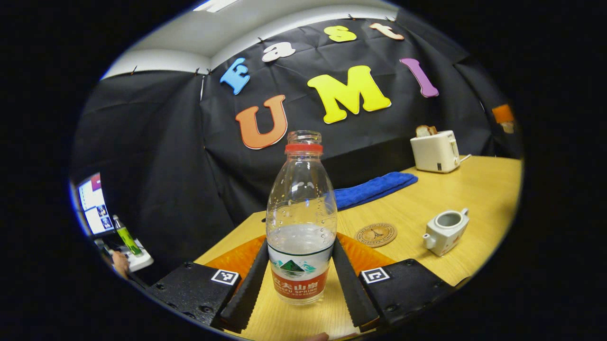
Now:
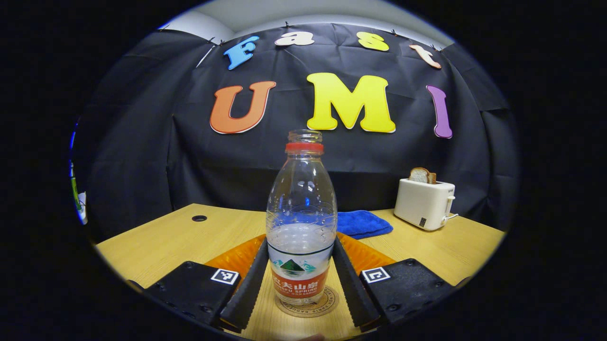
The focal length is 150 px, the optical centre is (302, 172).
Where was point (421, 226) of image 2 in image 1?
[440, 170]
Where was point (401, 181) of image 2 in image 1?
[411, 140]
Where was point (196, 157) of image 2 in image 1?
[244, 173]
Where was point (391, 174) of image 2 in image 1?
[403, 138]
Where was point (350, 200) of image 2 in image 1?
[380, 167]
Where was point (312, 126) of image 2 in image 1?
[328, 120]
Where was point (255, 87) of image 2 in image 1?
[268, 103]
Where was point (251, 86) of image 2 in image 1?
[265, 103]
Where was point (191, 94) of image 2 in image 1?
[212, 125]
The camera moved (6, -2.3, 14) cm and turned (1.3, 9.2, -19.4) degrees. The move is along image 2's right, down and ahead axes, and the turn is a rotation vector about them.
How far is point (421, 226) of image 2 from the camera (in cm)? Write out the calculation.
In image 1: (440, 170)
Lens distortion: too large to triangulate
Depth by eye ≈ 31.3 cm
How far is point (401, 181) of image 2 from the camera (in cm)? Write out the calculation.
In image 1: (411, 140)
Lens distortion: too large to triangulate
Depth by eye ≈ 44.6 cm
